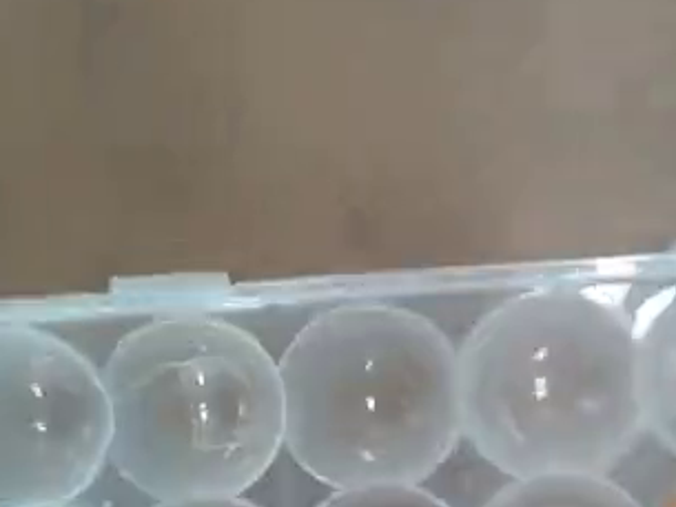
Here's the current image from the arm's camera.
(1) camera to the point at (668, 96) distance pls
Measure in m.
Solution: 0.244 meters.
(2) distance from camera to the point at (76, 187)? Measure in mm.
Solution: 271 millimeters.
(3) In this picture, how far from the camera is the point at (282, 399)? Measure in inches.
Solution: 9.2 inches.
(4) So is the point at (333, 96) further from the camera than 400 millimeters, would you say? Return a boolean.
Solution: False
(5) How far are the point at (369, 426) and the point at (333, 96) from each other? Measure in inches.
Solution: 3.8 inches.
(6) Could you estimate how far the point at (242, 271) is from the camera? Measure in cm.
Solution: 26.1 centimeters.
